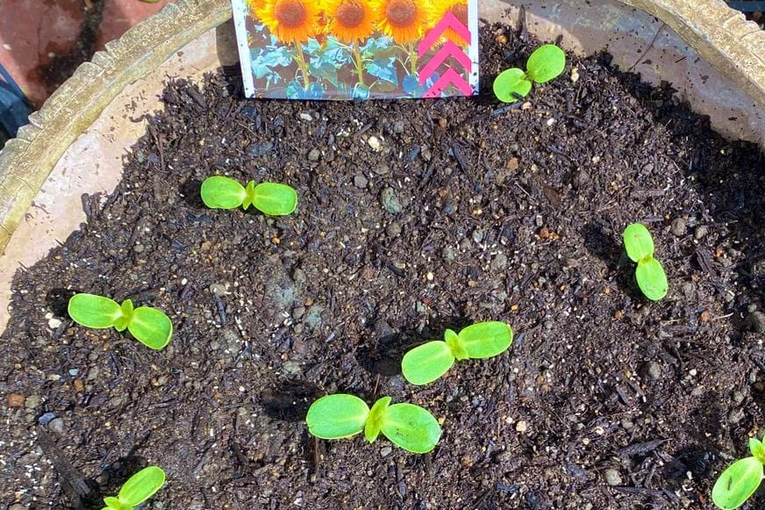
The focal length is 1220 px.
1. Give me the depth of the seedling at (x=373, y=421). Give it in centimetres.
49.9 cm.
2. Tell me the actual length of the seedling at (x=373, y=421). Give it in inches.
2.2 in.
